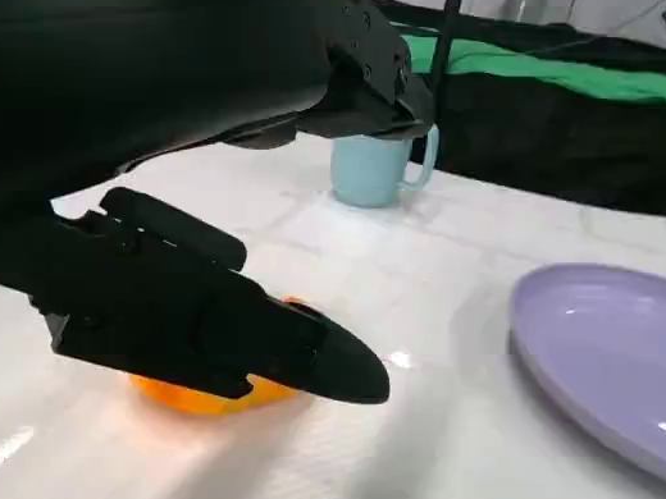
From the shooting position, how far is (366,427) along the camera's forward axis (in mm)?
251

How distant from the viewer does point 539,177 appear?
80.9 centimetres

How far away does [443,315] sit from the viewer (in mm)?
347

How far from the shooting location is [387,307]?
34.7cm

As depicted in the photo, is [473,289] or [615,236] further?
[615,236]

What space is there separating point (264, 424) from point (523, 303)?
0.611 ft

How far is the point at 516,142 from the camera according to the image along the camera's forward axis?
805 mm

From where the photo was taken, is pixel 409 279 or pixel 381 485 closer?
pixel 381 485

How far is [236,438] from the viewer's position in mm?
237

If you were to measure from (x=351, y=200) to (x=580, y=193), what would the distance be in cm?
48.2

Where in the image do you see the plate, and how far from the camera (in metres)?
(638, 366), 0.314 metres

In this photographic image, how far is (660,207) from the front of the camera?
746 millimetres

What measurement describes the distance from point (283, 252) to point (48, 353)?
179 mm

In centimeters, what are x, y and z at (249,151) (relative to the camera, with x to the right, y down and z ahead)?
(-10.0, -11.8, 60.0)

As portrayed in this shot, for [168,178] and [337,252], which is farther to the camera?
[168,178]

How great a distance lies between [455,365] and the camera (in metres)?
0.301

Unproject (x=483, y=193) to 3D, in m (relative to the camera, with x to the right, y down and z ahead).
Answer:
(0.170, -0.063, 0.568)

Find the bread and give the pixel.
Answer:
[196, 398]

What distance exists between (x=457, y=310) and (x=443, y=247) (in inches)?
3.76
